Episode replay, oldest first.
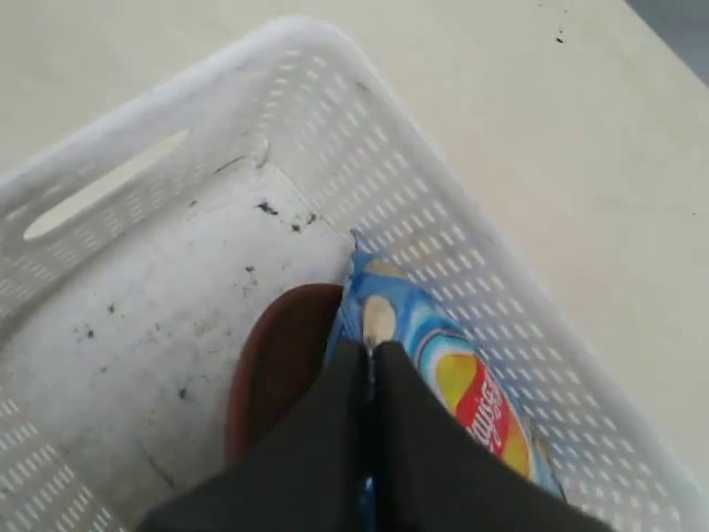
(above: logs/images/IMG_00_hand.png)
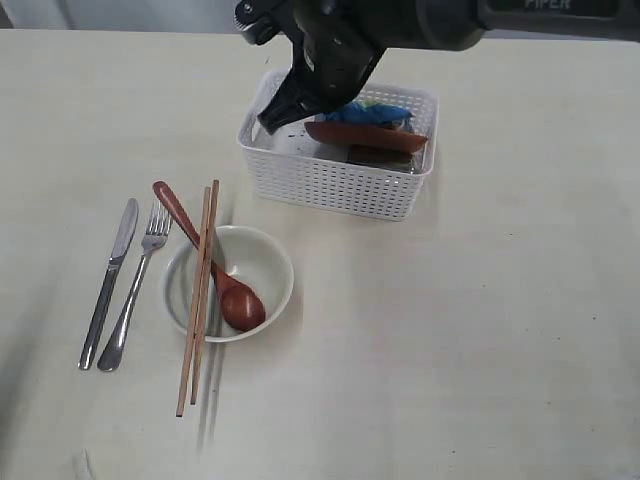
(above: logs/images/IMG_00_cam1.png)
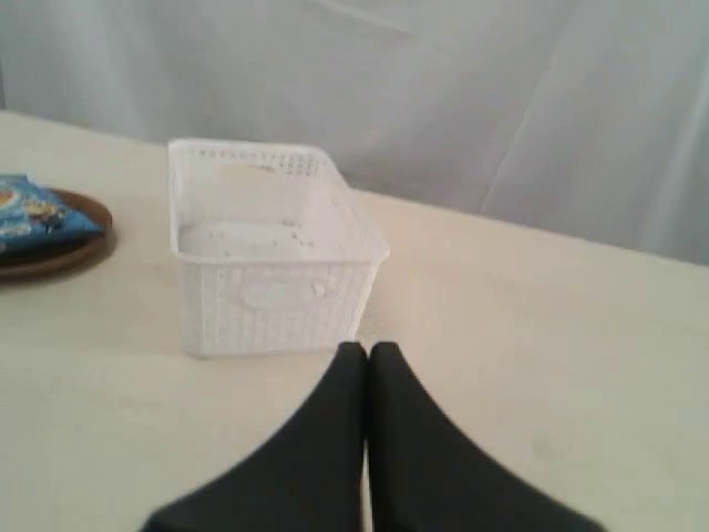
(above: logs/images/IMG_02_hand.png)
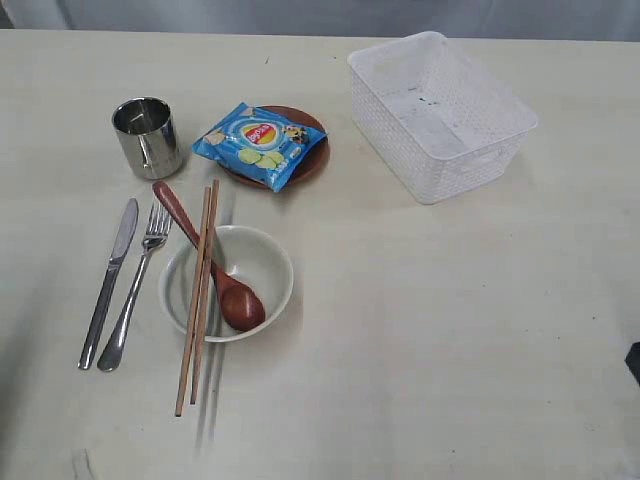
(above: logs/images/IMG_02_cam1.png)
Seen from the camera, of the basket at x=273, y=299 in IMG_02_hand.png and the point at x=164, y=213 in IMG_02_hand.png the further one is the point at x=164, y=213 in IMG_02_hand.png.
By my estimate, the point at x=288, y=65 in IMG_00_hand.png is 0.165 m from the camera.
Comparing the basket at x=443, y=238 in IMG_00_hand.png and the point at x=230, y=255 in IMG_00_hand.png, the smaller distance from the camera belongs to the basket at x=443, y=238 in IMG_00_hand.png.
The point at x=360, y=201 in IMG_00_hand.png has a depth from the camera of 0.201 m.
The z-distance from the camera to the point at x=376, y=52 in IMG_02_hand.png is 0.977 m.
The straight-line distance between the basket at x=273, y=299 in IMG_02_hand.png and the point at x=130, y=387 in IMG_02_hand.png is 0.106 m.
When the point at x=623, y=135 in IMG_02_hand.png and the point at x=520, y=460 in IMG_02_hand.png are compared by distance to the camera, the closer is the point at x=520, y=460 in IMG_02_hand.png.
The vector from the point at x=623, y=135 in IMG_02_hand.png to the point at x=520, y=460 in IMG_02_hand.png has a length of 0.732 m.
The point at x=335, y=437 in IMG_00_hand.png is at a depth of 0.077 m.
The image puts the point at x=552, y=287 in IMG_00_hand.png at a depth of 0.277 m.
